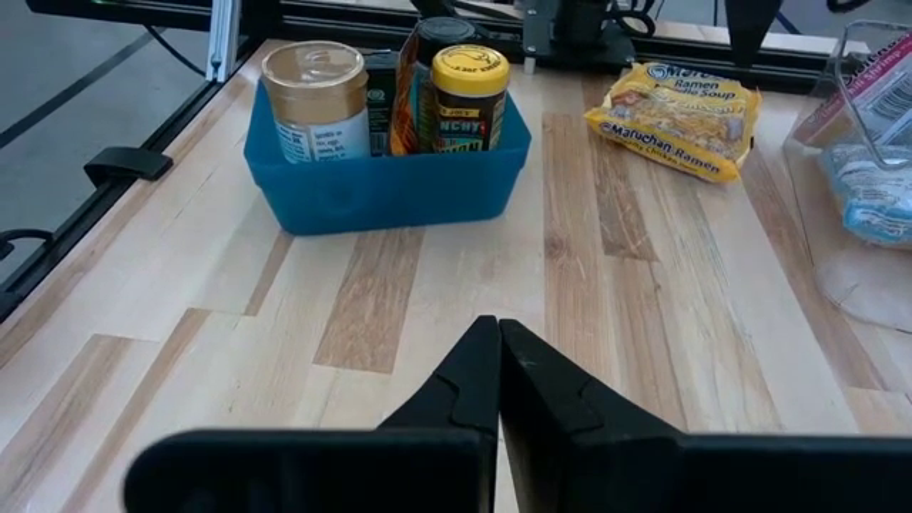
**I'm curious how wide the ramen noodle packet at <679, 113> is. Use meters.**
0.126m

